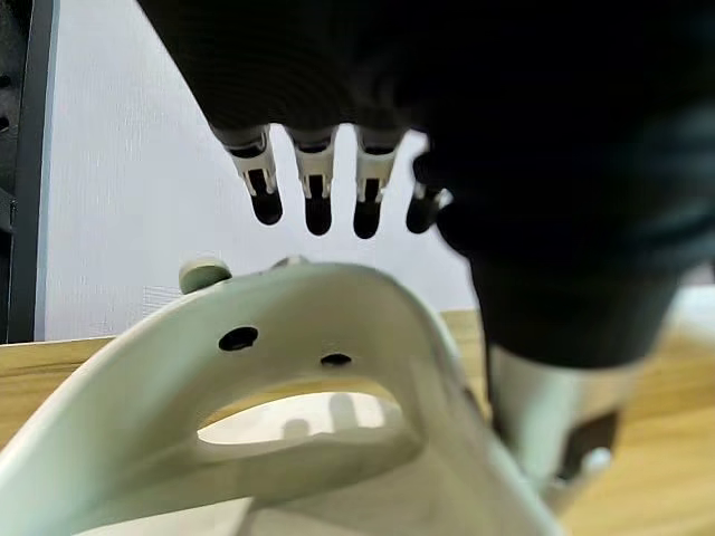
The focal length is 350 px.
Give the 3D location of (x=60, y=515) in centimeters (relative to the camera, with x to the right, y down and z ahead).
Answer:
(-7.8, 5.7, 8.8)

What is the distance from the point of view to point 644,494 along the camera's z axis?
143 millimetres

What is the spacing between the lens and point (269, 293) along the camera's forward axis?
113mm

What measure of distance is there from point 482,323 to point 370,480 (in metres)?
0.057

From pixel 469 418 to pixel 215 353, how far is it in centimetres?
8.5

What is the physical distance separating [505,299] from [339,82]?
5.1 cm

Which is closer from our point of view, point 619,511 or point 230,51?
point 230,51

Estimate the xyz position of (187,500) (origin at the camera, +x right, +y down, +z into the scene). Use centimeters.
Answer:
(-5.4, 6.3, 10.5)

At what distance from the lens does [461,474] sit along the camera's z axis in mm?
79

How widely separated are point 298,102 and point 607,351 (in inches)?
2.98

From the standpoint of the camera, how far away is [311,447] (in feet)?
0.382

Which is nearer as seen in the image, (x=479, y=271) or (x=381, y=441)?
(x=479, y=271)

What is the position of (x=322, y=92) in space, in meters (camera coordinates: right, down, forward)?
(-0.009, -0.041, 0.072)

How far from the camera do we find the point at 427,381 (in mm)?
91

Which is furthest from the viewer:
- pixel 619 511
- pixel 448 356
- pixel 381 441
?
pixel 619 511

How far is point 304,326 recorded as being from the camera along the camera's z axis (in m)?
0.122

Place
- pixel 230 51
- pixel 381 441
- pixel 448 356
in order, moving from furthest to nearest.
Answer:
pixel 381 441, pixel 448 356, pixel 230 51

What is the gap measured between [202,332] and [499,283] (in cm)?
9.1

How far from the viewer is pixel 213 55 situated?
2.52 inches

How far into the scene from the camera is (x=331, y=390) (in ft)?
0.506

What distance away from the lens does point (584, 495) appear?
0.146 meters

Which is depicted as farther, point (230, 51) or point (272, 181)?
point (272, 181)

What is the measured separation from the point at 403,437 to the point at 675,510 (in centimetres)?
11.7
